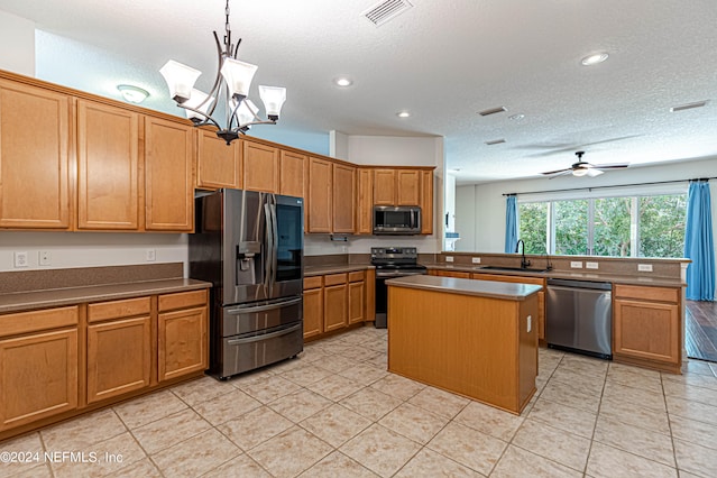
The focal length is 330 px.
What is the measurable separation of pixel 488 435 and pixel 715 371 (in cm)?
280

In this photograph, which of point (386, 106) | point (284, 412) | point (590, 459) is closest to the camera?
point (590, 459)

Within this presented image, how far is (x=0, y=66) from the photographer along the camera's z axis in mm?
2354

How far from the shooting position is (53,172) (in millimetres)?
2420

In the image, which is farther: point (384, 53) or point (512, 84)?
point (512, 84)

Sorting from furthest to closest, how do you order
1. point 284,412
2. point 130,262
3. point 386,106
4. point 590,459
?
point 386,106 > point 130,262 > point 284,412 > point 590,459

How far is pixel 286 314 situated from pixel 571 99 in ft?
12.9

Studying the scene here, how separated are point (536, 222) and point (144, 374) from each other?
9.03m

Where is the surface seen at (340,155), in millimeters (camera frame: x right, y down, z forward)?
(-269, -1259, 5049)

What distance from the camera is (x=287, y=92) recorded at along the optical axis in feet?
11.8

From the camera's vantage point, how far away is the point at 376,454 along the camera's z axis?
2.01 metres

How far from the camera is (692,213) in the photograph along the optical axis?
6.54 meters

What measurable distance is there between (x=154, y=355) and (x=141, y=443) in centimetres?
76

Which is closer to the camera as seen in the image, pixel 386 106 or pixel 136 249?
pixel 136 249

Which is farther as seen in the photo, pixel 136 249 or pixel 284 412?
pixel 136 249

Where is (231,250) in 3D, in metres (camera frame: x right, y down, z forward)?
(-1.13, 0.11, 3.00)

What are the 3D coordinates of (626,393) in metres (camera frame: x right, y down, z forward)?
(2.24, 1.29, 2.79)

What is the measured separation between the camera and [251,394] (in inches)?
109

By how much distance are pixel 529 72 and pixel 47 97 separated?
155 inches

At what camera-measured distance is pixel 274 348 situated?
3.31 metres

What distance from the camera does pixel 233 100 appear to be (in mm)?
1917

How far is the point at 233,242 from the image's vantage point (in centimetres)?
301

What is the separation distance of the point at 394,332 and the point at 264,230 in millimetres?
1580
